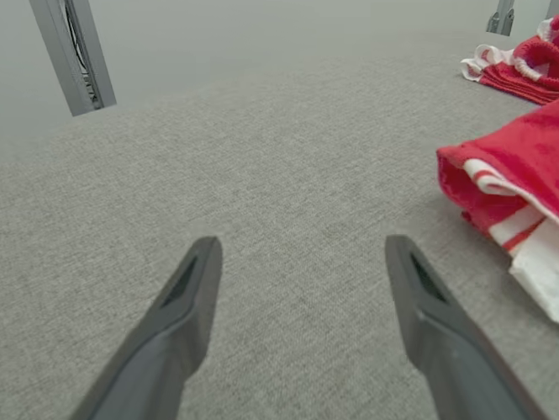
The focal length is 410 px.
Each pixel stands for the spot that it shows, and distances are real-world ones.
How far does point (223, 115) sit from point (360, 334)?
0.192 m

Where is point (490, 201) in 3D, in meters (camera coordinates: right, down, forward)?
(0.087, -0.004, 0.163)

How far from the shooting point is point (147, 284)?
6.40 inches

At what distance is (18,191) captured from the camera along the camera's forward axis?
221mm

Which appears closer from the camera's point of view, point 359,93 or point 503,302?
point 503,302

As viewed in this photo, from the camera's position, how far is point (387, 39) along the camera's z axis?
46.0 centimetres

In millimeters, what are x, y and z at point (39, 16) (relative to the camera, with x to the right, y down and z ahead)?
(-286, -231, 509)

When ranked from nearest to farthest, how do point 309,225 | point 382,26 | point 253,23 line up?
1. point 309,225
2. point 253,23
3. point 382,26

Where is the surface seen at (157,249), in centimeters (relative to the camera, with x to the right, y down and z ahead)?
(-5.1, 1.7, 17.8)

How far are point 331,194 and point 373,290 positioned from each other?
0.062 m

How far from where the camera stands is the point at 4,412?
4.99 inches

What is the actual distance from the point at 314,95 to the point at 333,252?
0.557 ft

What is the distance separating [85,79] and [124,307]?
1.744 ft

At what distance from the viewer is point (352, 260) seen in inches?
6.62

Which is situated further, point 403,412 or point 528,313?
point 528,313

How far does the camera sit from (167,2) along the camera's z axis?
0.591 m

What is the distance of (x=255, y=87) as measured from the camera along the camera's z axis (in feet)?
1.088

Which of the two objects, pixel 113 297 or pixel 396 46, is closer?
pixel 113 297

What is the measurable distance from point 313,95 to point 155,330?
26.1 cm

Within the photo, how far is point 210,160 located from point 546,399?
0.622 ft

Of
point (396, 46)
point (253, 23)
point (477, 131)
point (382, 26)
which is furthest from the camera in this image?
point (382, 26)

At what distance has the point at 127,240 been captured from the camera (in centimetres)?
18.4

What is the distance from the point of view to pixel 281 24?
706mm
